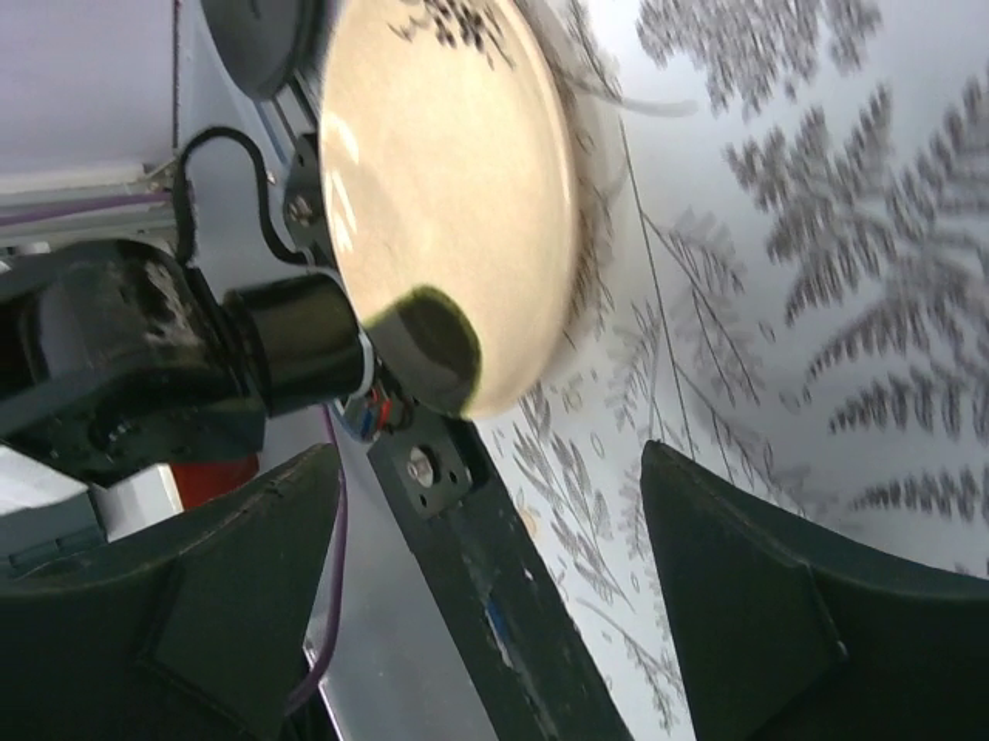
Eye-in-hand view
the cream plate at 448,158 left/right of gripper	left
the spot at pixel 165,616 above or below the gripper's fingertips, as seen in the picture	below
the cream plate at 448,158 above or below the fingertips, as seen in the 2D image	above
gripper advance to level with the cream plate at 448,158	11.3 cm
